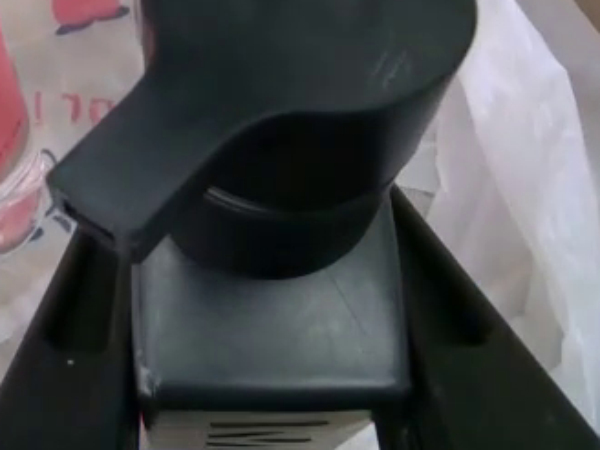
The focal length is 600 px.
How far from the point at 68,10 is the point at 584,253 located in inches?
7.85

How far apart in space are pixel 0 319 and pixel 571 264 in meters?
0.16

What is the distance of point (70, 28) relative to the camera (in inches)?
8.90

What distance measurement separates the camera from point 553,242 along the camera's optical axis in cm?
16.5

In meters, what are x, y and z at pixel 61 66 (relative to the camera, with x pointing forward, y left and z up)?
(0.218, 0.093, 0.062)

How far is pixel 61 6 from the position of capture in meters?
0.23

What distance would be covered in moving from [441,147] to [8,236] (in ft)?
0.49

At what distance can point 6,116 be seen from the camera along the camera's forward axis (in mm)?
141

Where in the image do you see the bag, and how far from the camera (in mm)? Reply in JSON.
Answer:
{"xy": [555, 183], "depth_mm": 173}

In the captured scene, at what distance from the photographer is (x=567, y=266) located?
163mm

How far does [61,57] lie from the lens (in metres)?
0.22

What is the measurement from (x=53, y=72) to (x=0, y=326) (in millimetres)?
101

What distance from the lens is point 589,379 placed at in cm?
15.4

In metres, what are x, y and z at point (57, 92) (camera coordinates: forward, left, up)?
(0.213, 0.093, 0.051)

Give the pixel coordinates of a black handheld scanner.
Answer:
(289, 72)

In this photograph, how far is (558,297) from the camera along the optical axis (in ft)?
0.52
